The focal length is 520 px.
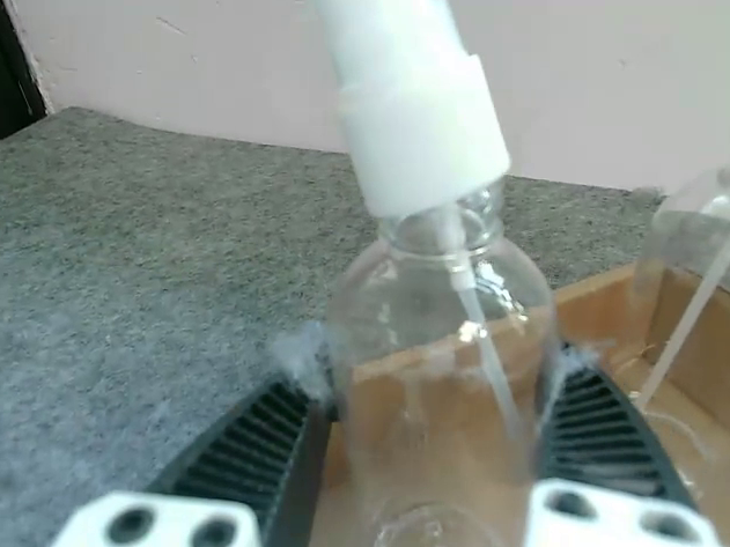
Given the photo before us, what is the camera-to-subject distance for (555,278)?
234mm

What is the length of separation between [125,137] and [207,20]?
120mm

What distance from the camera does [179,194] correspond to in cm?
31.7

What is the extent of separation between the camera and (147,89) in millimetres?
375

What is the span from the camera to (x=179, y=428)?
182 mm

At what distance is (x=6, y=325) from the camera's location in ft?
0.75

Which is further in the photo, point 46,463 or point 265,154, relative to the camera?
point 265,154

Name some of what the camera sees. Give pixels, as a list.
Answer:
- clear bottle (435, 345)

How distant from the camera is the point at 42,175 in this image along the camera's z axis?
347mm

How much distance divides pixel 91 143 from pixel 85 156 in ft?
0.07

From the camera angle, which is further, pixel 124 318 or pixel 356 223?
pixel 356 223

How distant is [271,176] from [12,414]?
19.2 centimetres

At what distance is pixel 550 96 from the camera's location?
0.27 m

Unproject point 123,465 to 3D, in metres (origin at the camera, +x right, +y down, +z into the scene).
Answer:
(-0.079, 0.063, 0.171)

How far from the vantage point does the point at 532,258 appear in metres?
0.25

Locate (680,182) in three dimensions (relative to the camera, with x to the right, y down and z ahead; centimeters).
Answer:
(17.0, -4.9, 28.2)

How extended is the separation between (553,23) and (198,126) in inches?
9.75

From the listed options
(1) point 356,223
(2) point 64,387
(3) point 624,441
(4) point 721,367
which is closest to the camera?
(3) point 624,441
